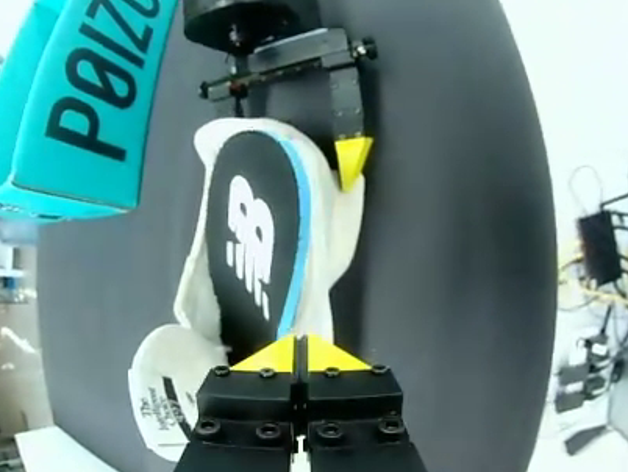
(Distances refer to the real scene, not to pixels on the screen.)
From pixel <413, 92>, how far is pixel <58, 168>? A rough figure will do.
0.32m
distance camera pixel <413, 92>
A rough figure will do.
0.24m
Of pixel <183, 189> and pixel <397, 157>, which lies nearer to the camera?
pixel <397, 157>
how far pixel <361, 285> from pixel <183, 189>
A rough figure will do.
0.20m
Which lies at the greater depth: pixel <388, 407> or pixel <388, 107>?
pixel <388, 107>
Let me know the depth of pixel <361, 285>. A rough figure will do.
0.24m
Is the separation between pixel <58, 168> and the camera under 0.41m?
yes
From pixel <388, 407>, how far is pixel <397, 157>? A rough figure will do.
0.20m
